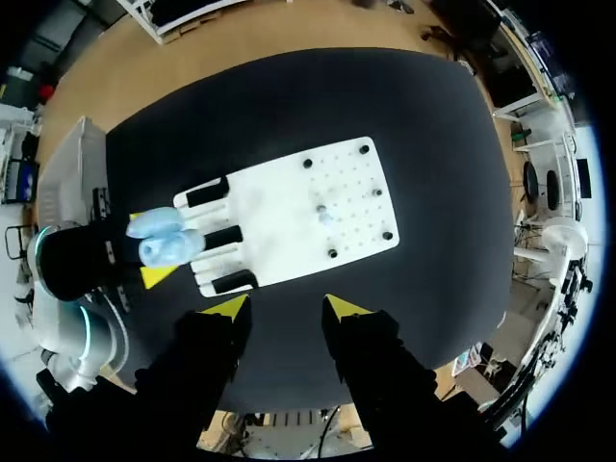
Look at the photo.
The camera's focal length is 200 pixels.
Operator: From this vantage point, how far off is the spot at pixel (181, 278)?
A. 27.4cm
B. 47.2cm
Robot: A
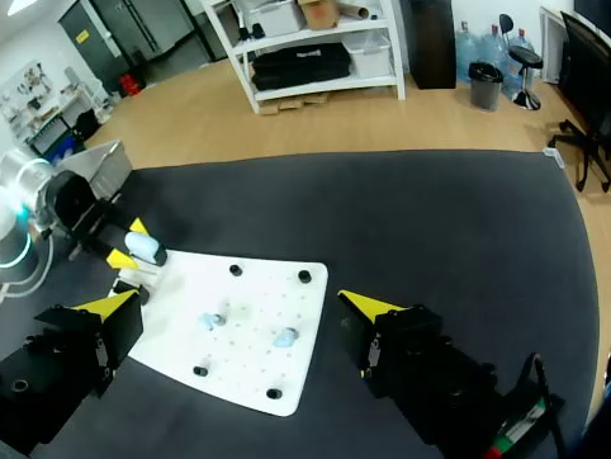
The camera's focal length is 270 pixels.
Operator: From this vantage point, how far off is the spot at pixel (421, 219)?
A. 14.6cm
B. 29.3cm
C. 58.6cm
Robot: B
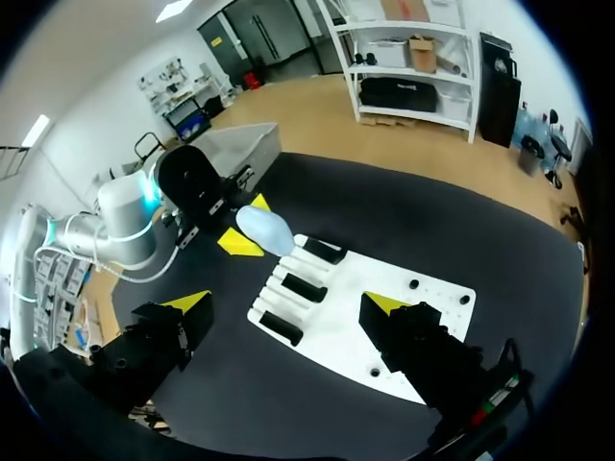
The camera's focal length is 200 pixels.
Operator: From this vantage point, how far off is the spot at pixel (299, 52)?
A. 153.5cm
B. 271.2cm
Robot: B
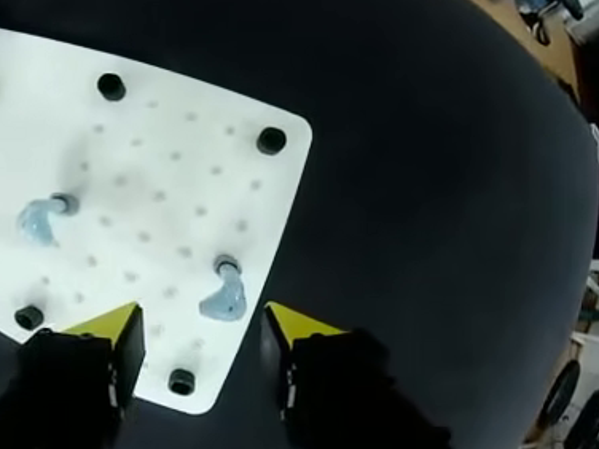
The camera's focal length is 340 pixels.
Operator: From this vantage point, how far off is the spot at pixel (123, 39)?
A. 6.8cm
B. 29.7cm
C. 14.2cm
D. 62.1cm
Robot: C
